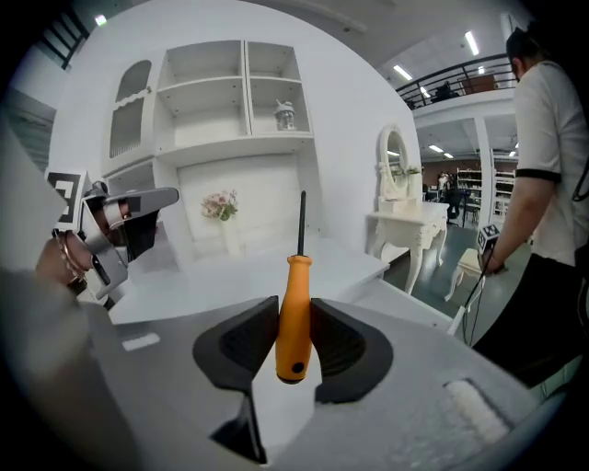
[request] quick q: the spot at pixel (306, 110) under 900 mm from the cam?
[reply] Yes.
[request] Does the gap between the lens and the screwdriver @ (294, 317) exceed 70 mm?
[reply] Yes.
[request] Give me the depth of the spot at pixel (298, 316). (in mm) Reply in plain English.
[reply] 93 mm or so.
[request] How much distance separates the camera from the spot at pixel (264, 199)? (in mm) Reply in plain English.
[reply] Approximately 775 mm.
